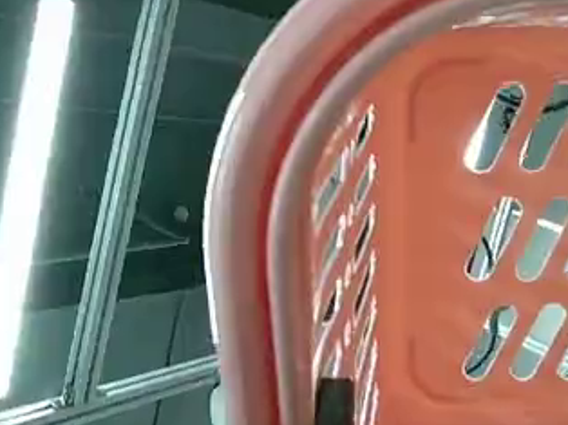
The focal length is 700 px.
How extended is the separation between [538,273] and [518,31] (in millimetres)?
94

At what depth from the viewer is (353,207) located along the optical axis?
7.35 inches

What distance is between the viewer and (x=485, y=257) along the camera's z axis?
266 mm

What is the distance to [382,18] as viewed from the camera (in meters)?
0.09

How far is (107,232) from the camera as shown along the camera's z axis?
3.942 ft

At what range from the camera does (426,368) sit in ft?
0.85

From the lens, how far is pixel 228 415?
0.11 m

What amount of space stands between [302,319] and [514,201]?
17.0 cm

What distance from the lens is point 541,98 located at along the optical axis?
0.746 ft

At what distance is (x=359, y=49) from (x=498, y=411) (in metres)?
0.21

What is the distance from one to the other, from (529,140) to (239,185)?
0.608 feet

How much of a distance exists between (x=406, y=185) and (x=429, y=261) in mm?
31

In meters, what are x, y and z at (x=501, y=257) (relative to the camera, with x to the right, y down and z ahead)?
(0.082, 0.017, 0.260)

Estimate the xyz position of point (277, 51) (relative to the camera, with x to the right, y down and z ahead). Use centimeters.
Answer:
(-0.1, -2.1, 8.8)

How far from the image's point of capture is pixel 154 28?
1.10 m

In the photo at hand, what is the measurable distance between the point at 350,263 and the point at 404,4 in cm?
10.7

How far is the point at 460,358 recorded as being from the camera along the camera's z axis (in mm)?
260

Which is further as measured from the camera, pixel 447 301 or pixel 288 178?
pixel 447 301

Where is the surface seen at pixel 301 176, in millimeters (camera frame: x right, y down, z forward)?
(2, -5, 92)
